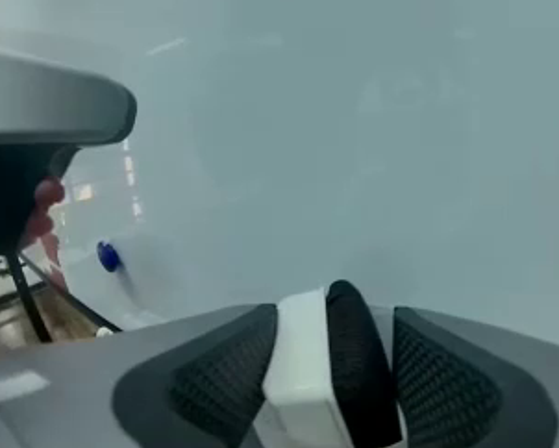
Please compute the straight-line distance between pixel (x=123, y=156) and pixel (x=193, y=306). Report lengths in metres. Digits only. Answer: 0.12
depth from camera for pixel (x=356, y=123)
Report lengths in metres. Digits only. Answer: 0.11
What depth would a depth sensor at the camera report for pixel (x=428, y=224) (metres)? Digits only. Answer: 0.11
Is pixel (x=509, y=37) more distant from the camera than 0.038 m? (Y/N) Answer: Y.
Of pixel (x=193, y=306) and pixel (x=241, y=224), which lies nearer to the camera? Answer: pixel (x=241, y=224)
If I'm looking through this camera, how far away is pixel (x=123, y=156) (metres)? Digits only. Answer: 0.20
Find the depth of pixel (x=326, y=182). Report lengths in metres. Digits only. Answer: 0.13
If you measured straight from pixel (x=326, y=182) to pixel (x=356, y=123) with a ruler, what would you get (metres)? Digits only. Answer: 0.03
